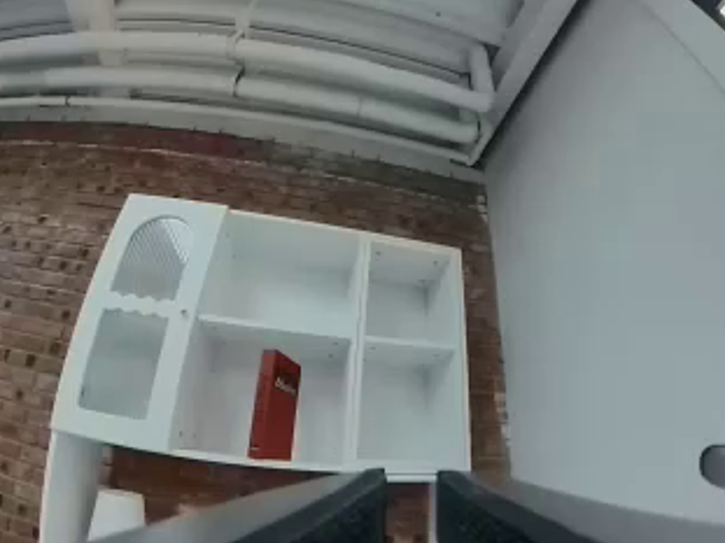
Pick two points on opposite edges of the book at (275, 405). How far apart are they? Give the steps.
Real span ≈ 25.3 cm
Endpoints: (269, 459), (281, 352)
Span in the image = sqrt((281 - 269)^2 + (459 - 352)^2) = 108 px
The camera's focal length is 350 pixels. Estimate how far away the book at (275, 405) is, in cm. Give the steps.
Depth = focal length * real span / span in the image = 350 * 25.3 / 108 = 82.0 cm
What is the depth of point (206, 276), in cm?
81.9
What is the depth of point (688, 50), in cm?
64.1
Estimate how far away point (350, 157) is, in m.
1.559
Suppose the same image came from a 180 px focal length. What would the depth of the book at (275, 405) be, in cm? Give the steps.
Depth = focal length * real span / span in the image = 180 * 25.3 / 108 = 42.2 cm
